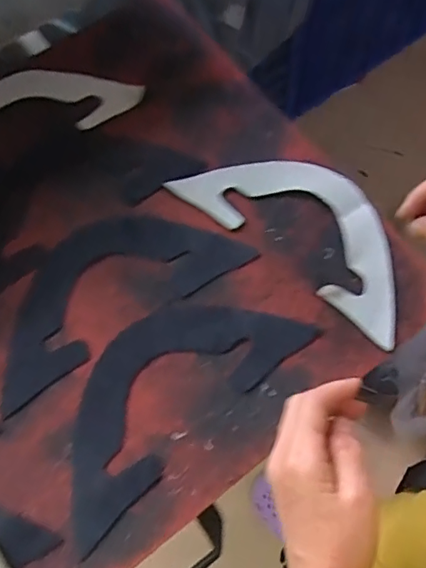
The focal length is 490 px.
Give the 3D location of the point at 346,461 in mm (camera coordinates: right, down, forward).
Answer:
(82, 109, 298)

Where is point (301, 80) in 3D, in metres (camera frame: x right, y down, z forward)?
(0.221, -0.508, 1.202)

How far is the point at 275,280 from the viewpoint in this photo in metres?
0.467

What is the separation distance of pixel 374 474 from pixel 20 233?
961mm

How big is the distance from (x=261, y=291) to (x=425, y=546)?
0.245 meters

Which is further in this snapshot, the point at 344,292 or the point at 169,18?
the point at 169,18

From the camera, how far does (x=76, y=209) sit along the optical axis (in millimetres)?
493

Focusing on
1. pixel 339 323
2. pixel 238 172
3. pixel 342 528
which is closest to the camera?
pixel 342 528

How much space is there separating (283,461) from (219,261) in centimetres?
22.1

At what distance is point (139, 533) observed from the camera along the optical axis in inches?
16.15

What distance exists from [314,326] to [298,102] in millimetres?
1013

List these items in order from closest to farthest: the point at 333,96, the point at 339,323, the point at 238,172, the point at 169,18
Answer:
the point at 339,323 < the point at 238,172 < the point at 169,18 < the point at 333,96

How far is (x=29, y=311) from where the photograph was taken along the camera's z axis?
47.0 cm

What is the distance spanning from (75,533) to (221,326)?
209mm

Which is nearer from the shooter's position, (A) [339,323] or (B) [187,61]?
(A) [339,323]

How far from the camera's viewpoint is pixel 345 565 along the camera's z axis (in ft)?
0.903

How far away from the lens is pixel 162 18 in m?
0.552

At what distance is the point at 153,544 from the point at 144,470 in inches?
2.25

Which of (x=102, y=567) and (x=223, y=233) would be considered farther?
(x=223, y=233)

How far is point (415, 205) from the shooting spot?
0.368 m

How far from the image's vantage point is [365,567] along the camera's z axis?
0.902 ft

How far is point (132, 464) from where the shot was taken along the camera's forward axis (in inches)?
16.80

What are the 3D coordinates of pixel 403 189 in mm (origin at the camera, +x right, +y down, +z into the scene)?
(582, -287, 1458)
